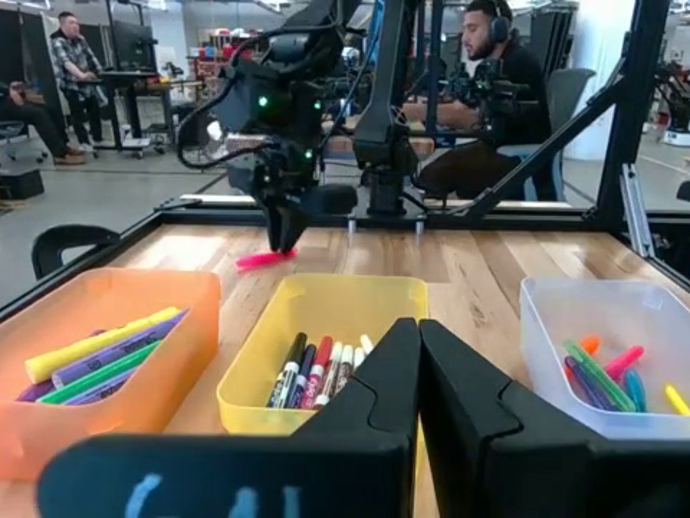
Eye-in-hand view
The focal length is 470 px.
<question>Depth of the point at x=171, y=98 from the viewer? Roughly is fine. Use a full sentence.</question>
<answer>In this image, the depth of the point at x=171, y=98 is roughly 445 cm.</answer>
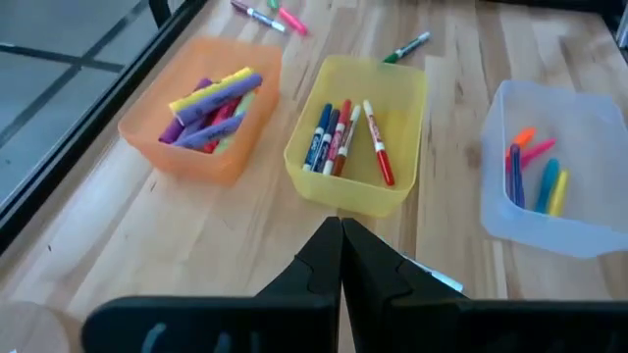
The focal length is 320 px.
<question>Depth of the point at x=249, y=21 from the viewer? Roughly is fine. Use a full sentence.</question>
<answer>In this image, the depth of the point at x=249, y=21 is roughly 56 cm.</answer>
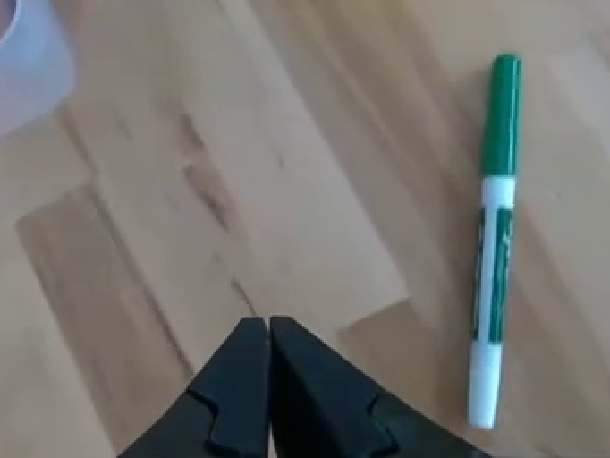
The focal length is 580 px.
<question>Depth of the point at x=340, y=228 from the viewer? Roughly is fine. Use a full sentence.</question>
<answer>In this image, the depth of the point at x=340, y=228 is roughly 23 cm.</answer>
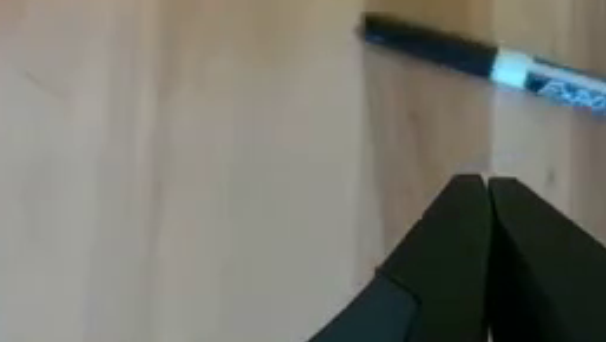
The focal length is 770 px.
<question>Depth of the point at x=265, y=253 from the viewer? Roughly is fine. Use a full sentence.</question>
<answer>In this image, the depth of the point at x=265, y=253 is roughly 26 cm.</answer>
